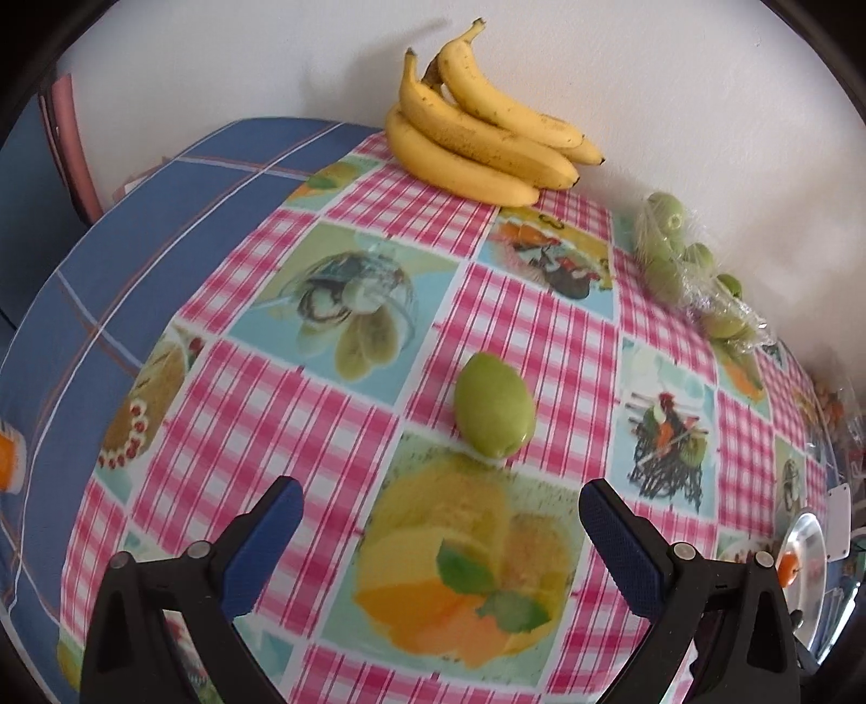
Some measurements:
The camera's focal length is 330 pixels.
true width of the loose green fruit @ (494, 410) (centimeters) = 4.5
